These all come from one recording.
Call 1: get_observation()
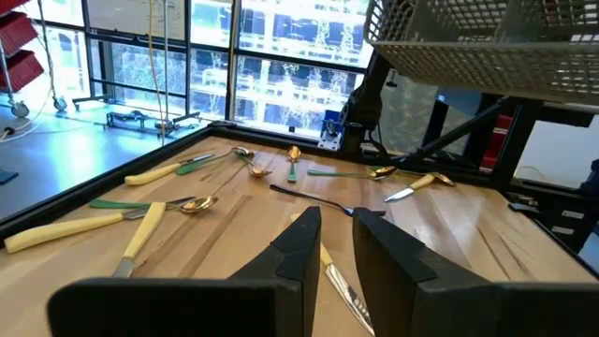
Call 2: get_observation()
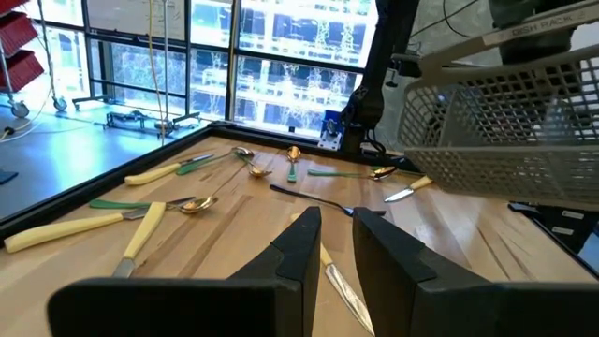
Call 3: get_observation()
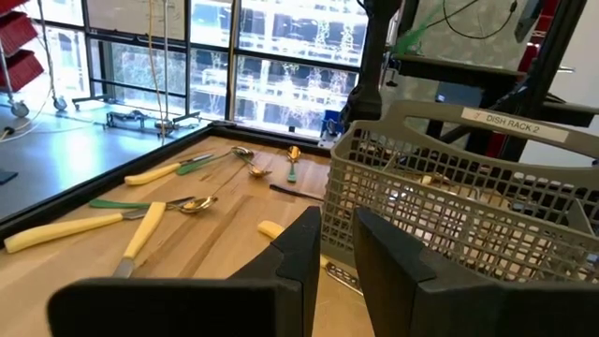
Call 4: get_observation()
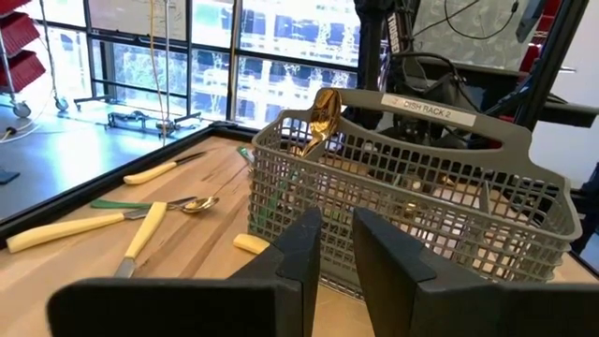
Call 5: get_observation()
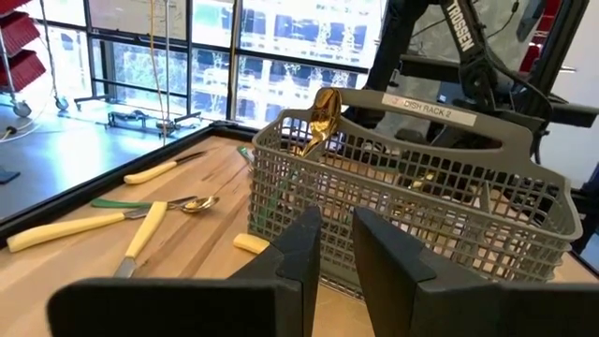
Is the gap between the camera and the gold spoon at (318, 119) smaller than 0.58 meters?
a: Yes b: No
a
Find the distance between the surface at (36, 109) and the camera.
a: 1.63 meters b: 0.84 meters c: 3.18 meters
c
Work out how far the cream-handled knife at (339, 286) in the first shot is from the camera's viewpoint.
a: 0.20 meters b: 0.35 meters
b
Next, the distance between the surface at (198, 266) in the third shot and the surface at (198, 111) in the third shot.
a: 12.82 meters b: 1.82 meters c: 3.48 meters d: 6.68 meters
c
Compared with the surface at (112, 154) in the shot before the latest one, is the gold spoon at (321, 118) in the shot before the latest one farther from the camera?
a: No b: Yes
a
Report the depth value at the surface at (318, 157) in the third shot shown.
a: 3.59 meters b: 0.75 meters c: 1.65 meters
b
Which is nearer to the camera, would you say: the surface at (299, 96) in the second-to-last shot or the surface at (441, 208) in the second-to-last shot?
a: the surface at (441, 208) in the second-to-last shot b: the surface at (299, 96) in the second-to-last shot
a
